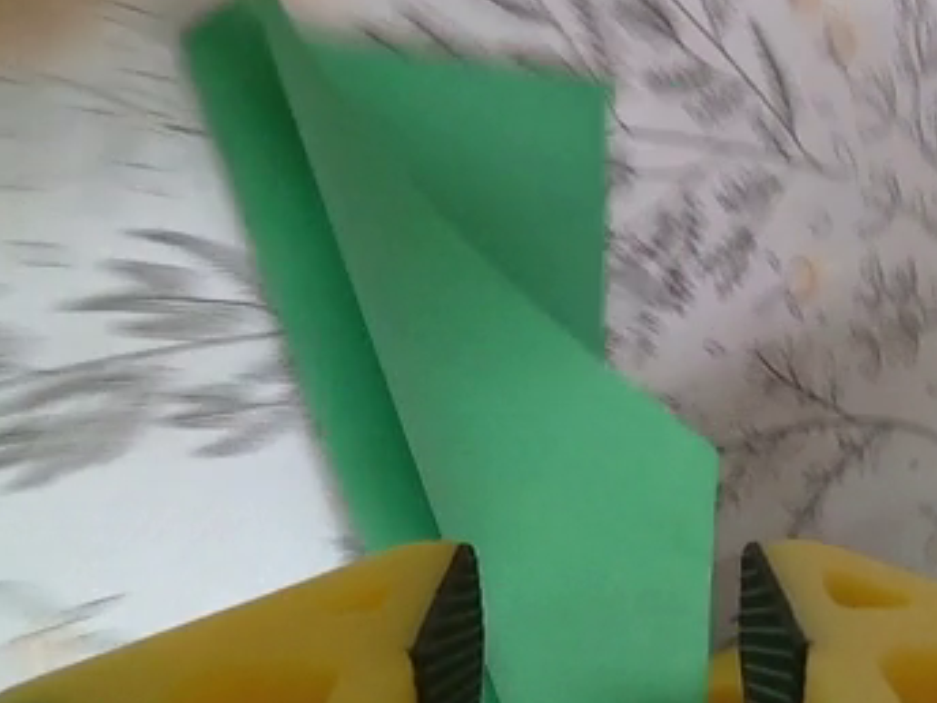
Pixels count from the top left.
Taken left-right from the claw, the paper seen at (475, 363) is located 1.9 centimeters left.
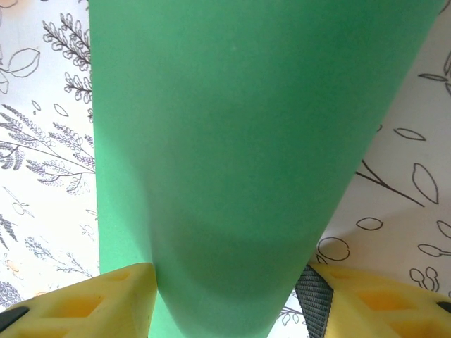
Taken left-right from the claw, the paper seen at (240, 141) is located 0.2 centimeters right.
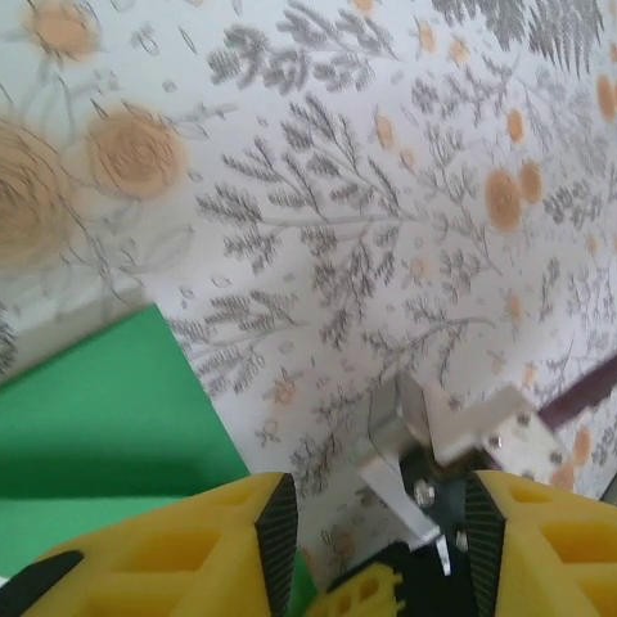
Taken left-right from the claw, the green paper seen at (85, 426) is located 8.4 centimeters left.
